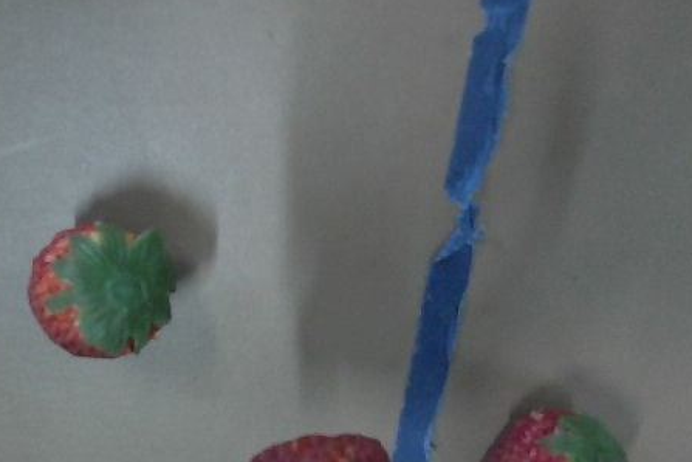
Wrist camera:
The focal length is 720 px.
For the strawberry at (102, 281), the width is 30 millimeters.
